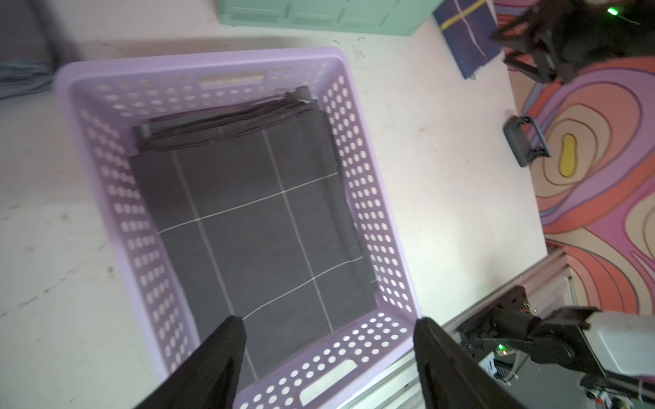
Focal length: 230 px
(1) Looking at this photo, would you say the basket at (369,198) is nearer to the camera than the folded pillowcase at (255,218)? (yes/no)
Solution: No
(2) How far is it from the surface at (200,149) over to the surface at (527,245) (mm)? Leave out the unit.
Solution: 658
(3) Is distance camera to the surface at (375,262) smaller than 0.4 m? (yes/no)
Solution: Yes
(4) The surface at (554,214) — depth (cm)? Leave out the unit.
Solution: 57.7
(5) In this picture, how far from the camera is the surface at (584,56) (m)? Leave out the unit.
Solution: 0.270
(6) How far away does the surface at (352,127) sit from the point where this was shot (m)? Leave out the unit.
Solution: 0.275
